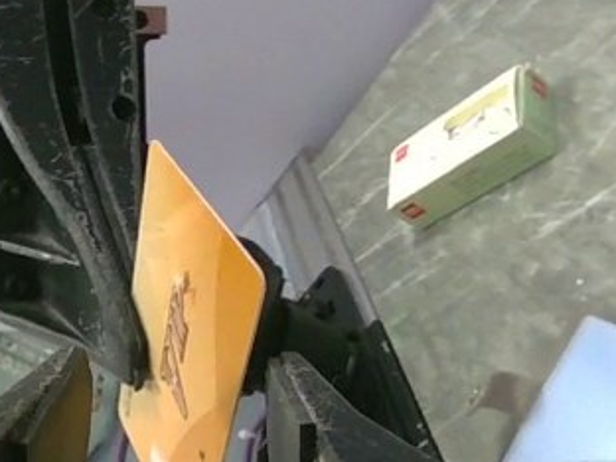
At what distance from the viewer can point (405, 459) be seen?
89 mm

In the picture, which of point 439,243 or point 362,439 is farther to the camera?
point 439,243

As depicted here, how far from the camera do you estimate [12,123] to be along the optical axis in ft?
0.673

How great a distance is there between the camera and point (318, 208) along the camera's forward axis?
69.7 centimetres

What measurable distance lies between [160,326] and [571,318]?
292 mm

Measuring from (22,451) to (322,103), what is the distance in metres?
0.680

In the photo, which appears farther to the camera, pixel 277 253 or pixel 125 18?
pixel 277 253

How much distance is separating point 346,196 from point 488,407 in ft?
0.923

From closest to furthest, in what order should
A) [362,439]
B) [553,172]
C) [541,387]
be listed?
[362,439] → [541,387] → [553,172]

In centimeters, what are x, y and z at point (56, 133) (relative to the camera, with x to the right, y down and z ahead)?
(-6.9, -2.7, 20.8)

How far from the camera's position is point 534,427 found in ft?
1.240

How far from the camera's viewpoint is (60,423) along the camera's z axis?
0.111 m

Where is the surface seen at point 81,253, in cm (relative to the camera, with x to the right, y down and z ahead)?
(-5.7, 0.6, 19.2)

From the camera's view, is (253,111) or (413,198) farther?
(253,111)

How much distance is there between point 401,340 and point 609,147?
0.170 metres

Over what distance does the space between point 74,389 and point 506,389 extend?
32.7 centimetres

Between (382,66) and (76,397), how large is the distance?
2.143 ft

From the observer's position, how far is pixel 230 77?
0.723 metres

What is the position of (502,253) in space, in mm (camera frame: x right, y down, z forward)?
(113, 14, 477)

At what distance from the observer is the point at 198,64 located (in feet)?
2.330

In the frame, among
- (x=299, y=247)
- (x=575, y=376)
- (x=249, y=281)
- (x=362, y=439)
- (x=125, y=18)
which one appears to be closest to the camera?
(x=362, y=439)

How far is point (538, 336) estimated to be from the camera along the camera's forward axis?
1.393 feet

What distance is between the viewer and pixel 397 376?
0.497 metres
